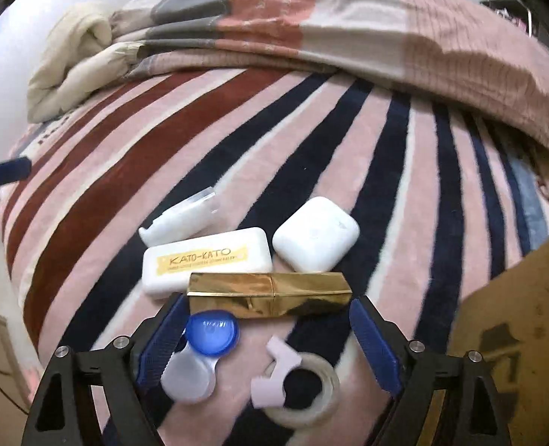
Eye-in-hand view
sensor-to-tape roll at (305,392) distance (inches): 3.9
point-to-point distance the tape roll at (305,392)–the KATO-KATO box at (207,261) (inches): 3.7
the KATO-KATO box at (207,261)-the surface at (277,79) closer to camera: KATO-KATO box at (207,261)
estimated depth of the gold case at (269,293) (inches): 4.5
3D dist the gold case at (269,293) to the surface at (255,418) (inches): 2.9
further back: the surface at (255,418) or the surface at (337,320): surface at (337,320)
